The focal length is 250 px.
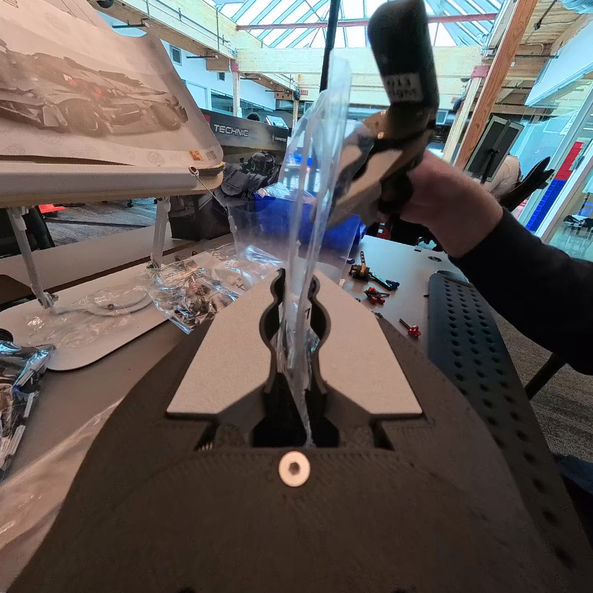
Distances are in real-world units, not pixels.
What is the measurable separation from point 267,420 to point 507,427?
0.714 ft

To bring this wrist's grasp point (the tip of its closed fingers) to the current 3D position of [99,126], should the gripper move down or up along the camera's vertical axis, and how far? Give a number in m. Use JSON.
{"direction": "up", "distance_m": 0.159}

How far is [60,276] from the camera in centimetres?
39.3

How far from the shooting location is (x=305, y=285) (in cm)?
11.8

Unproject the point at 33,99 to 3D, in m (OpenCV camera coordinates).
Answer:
(-0.229, -0.172, 0.216)

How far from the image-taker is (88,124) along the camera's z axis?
0.806 feet

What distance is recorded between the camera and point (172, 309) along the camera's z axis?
303mm

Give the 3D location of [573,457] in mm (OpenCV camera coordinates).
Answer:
(369, 215, 332)

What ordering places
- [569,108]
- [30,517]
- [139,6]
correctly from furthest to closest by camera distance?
[139,6] > [569,108] > [30,517]

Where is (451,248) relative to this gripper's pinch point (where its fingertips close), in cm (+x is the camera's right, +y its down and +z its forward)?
(20.0, -4.6, 16.9)

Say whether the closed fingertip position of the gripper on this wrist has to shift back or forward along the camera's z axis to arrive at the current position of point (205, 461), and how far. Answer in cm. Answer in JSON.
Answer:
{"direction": "back", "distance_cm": 10.1}

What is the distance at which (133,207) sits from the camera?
322.8 cm

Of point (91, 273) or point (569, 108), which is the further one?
point (569, 108)

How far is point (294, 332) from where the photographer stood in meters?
0.130

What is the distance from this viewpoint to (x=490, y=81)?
2.928 m

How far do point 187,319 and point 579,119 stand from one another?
5.820 meters

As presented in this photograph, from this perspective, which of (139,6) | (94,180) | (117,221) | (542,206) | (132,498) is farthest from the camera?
(139,6)

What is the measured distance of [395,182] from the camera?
0.798 ft

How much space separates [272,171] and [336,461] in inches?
32.24

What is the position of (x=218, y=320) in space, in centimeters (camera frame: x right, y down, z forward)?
(-3.0, 0.9, 9.4)

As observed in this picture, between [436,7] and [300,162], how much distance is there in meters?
7.672

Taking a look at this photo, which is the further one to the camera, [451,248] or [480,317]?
[480,317]

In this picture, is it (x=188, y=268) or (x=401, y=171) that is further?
(x=188, y=268)

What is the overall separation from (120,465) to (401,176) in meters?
0.277

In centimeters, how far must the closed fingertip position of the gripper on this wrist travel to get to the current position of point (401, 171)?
16.1

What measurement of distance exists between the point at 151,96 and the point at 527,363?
2.027m

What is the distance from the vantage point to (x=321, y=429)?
0.719 ft
